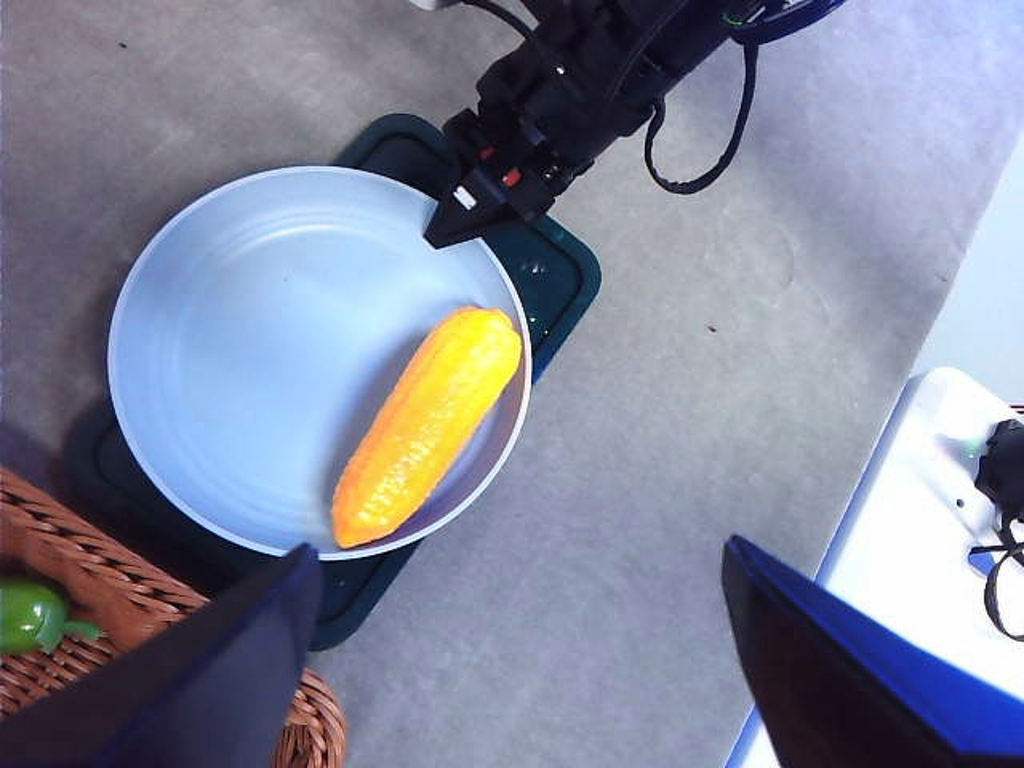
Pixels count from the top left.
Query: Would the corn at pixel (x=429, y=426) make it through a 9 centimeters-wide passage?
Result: Yes
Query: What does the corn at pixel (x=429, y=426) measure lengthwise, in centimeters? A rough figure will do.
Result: 14 centimeters
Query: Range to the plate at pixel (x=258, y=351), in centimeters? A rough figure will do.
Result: 38 centimeters
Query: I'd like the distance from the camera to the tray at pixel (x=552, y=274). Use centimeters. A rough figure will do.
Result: 43 centimeters
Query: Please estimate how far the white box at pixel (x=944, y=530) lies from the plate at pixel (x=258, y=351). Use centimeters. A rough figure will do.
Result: 42 centimeters
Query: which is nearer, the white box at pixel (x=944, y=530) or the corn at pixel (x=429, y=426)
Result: The corn
